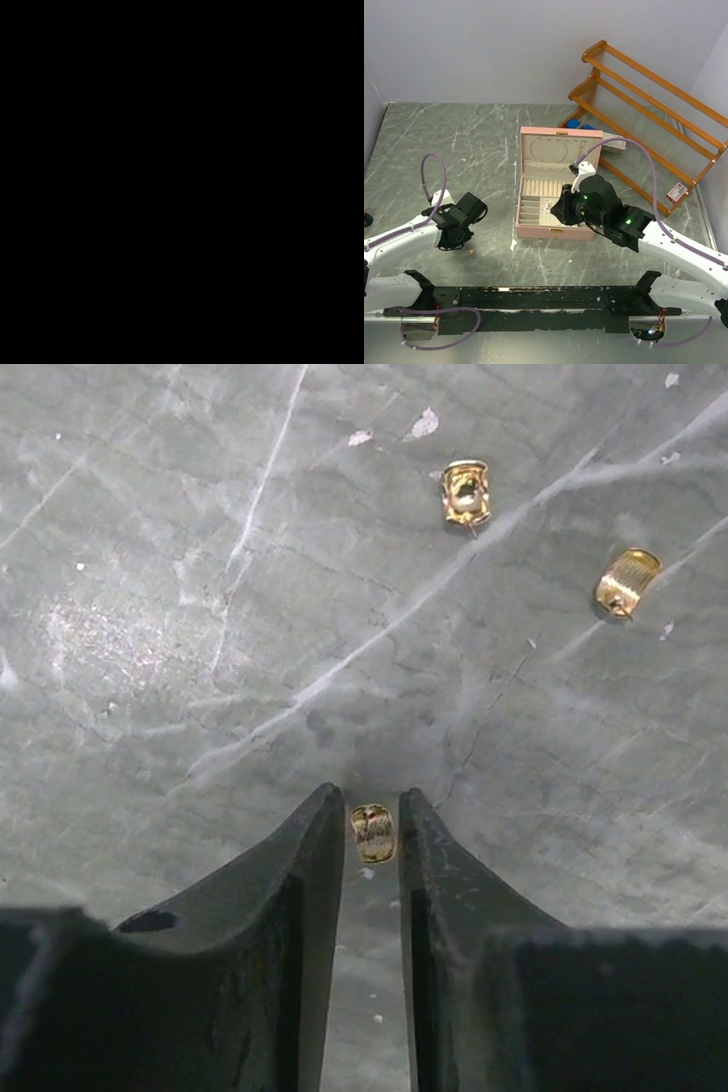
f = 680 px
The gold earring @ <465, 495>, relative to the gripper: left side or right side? Confirmed: right.
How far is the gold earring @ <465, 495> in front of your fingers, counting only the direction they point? 39 mm forward.
